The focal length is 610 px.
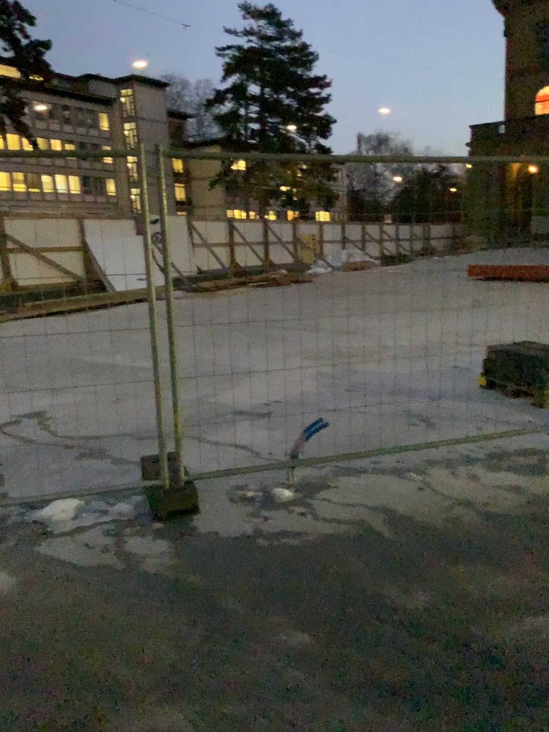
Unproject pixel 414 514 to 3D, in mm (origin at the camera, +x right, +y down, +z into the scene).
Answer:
(773, 857, 3309)

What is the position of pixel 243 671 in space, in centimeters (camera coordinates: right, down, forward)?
(-11, 113, 217)

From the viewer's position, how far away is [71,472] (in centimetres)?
370

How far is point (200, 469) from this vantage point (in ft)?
13.0

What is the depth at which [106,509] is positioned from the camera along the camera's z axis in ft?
11.1

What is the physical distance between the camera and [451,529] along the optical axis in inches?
123

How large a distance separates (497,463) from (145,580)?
2399mm

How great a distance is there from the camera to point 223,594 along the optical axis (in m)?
2.62

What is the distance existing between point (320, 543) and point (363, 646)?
773 mm

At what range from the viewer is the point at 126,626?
2424 mm

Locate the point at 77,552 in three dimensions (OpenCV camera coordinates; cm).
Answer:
(-97, 96, 299)

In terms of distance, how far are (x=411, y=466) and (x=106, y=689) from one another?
245 cm

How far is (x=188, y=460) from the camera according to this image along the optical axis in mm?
4043

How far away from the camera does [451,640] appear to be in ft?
7.51

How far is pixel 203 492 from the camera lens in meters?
3.65

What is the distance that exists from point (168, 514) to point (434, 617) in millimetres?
1538

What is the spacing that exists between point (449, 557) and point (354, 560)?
45cm

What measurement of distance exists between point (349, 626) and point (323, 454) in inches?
73.5
